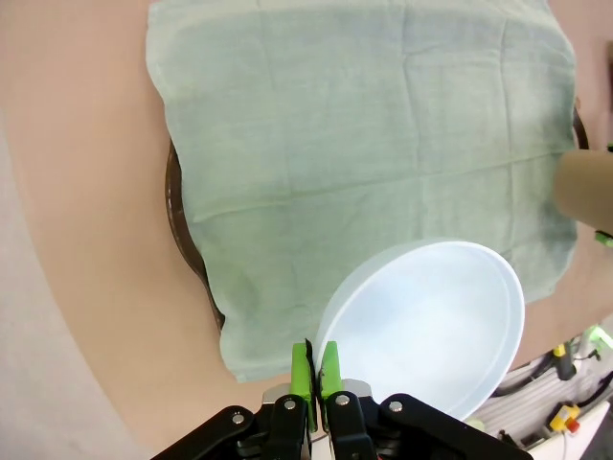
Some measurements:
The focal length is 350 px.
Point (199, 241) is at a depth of 0.280 meters.
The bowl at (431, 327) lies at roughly 0.163 meters from the camera.
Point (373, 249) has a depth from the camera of 0.316 meters.
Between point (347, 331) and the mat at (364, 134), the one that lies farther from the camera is the mat at (364, 134).
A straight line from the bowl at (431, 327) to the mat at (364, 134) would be 0.171 meters long.
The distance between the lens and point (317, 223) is 0.293 meters.
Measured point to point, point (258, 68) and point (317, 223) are 0.135 meters apart.
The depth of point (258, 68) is 0.237 meters.
